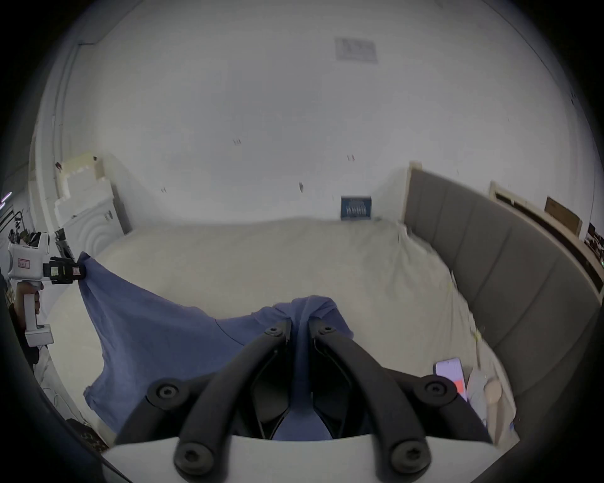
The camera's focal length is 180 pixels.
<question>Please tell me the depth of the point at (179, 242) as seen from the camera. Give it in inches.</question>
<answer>Approx. 32 in.</answer>
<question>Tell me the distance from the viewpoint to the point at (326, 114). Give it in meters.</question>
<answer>Approx. 0.75 m.</answer>
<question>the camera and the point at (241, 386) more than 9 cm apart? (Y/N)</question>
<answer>N.</answer>
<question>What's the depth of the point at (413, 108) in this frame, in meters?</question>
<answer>Approx. 0.67 m.</answer>
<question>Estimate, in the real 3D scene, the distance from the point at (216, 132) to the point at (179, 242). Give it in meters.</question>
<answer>Approx. 0.65 m.</answer>
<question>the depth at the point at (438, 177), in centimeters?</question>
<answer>Approx. 55 cm.</answer>
